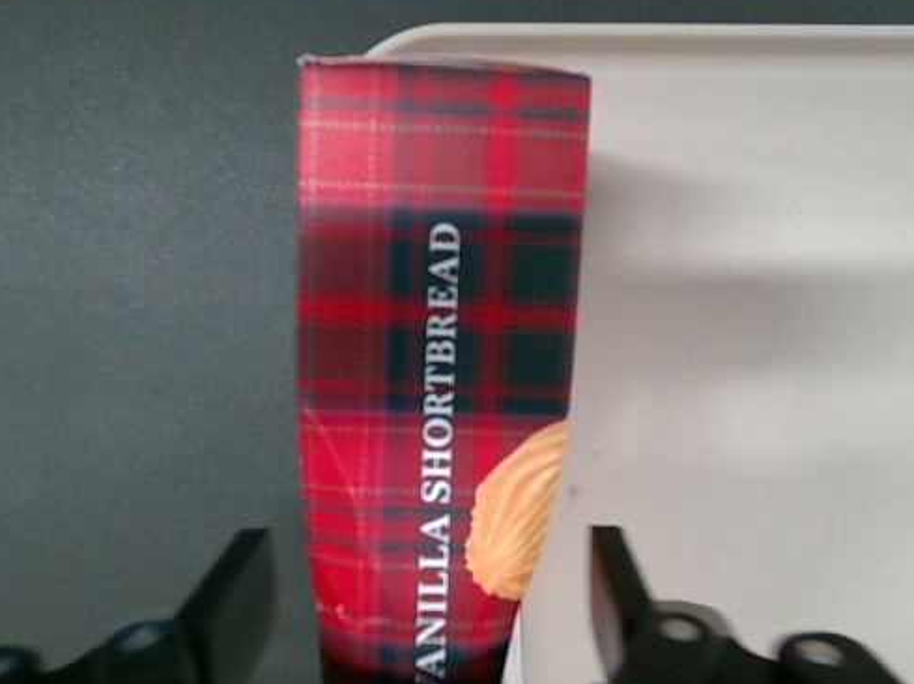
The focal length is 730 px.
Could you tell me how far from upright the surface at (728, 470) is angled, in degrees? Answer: 90°
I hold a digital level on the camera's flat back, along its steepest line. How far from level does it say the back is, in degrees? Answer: 8°
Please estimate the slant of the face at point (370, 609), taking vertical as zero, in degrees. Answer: 78°
